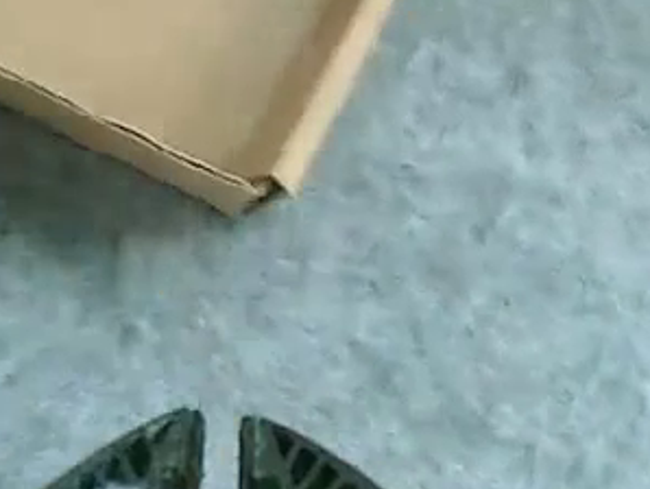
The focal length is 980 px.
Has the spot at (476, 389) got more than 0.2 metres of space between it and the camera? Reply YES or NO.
YES
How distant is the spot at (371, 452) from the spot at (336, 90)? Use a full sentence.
From the spot at (336, 90) to the spot at (371, 452) it is 0.087 metres.
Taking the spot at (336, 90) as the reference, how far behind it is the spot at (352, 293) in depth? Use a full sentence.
How much farther the spot at (352, 293) is than the spot at (336, 90) from the camera: 0.037 metres.
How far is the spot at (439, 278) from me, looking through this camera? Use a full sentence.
The spot at (439, 278) sits 0.240 metres from the camera.
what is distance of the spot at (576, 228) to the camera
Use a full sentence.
The camera sees the spot at (576, 228) at a depth of 0.251 metres.
